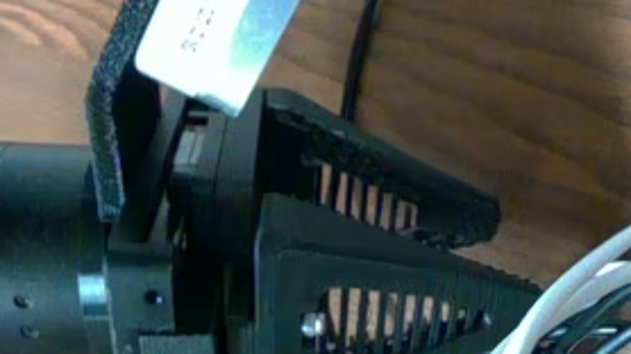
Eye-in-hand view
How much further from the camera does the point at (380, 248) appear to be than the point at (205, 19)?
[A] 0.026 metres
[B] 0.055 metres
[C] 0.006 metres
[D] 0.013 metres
[A]
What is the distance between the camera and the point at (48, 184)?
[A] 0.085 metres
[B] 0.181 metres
[B]
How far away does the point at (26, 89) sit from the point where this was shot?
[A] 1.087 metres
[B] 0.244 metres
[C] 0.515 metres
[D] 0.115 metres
[C]
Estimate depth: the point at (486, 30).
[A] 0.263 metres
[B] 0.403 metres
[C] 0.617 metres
[A]
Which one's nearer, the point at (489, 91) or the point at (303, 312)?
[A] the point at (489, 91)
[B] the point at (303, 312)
[B]
